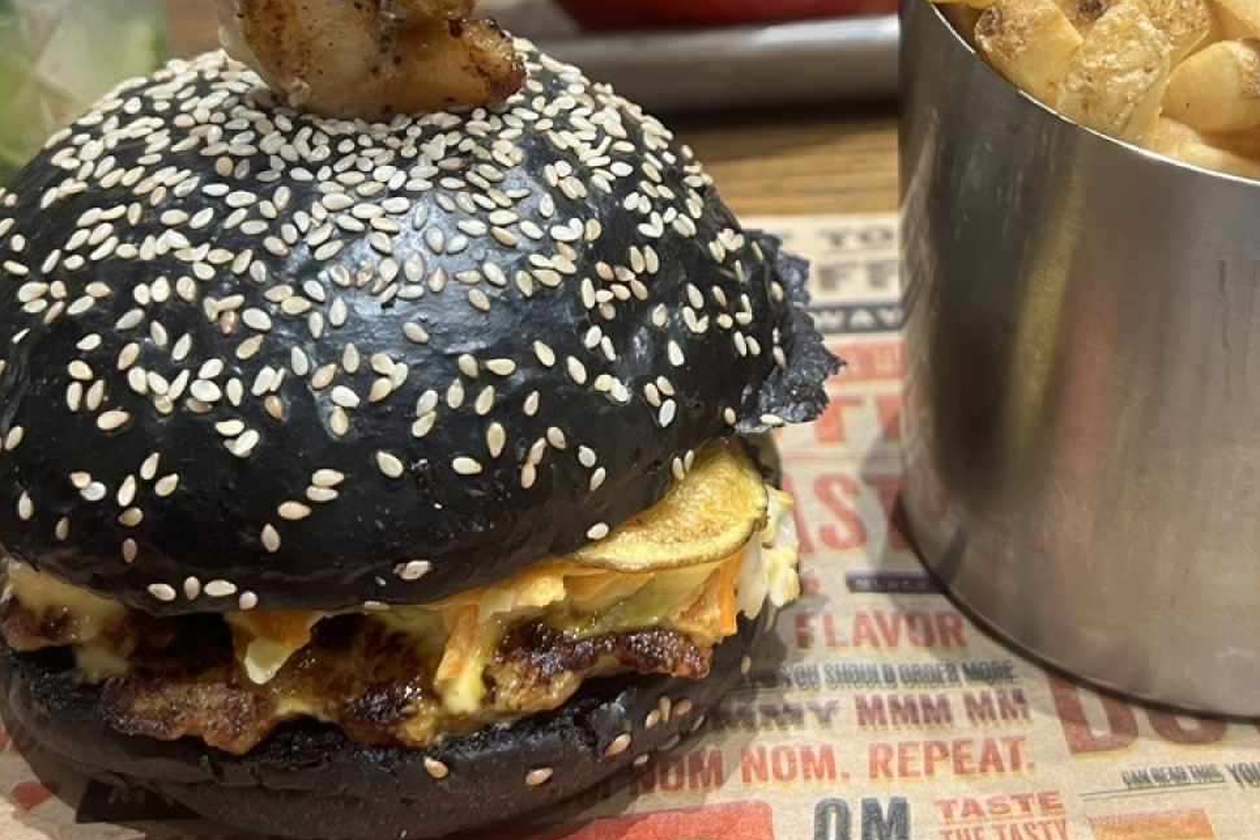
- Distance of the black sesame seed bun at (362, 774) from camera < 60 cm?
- yes
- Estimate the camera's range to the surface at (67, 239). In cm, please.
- It's 30.6 cm away.
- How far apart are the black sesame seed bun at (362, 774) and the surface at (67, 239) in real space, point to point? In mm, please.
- Roughly 79 mm.
